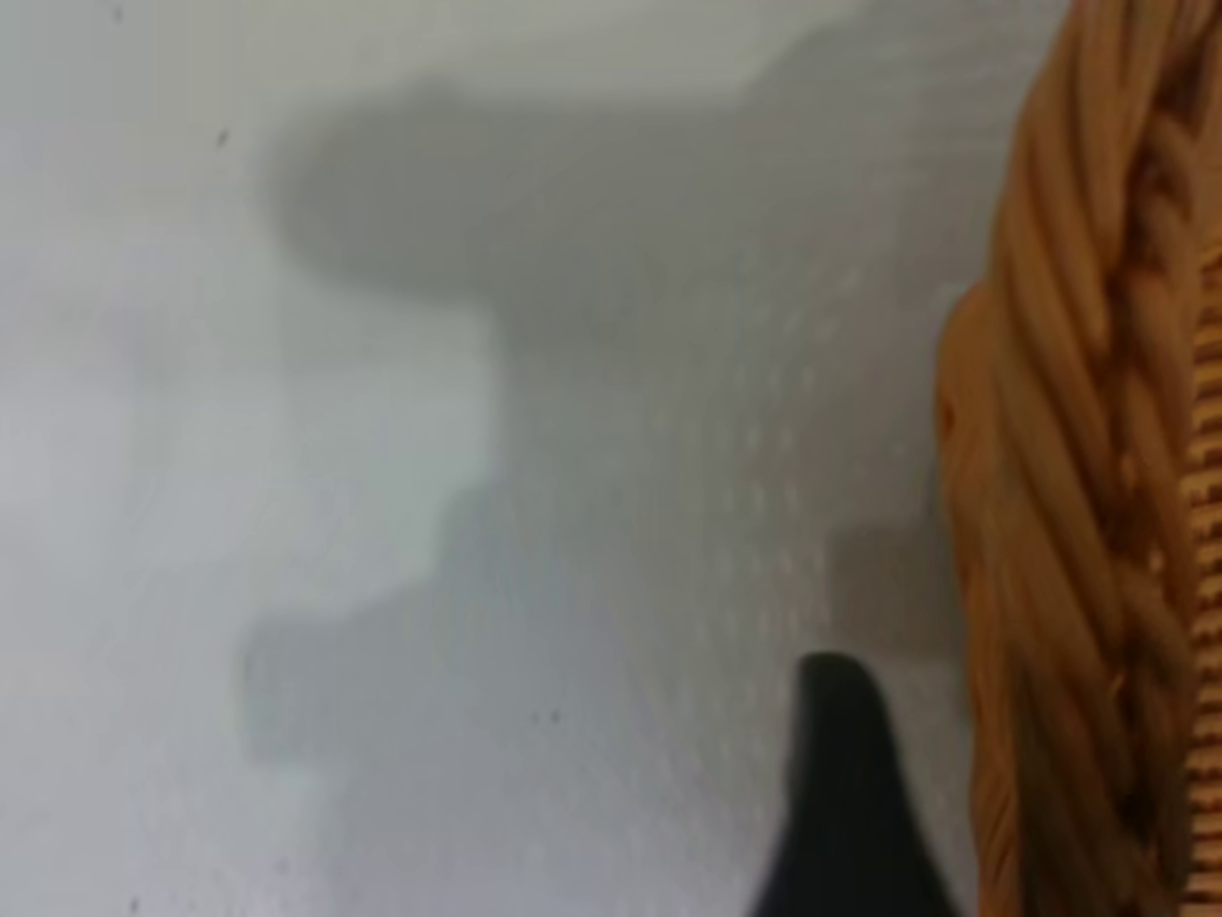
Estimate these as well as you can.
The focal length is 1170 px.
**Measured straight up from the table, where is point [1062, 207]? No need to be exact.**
0.09 m.

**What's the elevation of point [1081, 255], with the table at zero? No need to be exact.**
0.09 m.

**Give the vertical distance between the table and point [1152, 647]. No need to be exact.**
0.10 m.

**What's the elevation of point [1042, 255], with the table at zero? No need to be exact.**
0.09 m.

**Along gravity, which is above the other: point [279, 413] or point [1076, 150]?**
Point [1076, 150].

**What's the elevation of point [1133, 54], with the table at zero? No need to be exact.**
0.09 m.

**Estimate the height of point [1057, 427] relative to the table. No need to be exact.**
0.09 m.

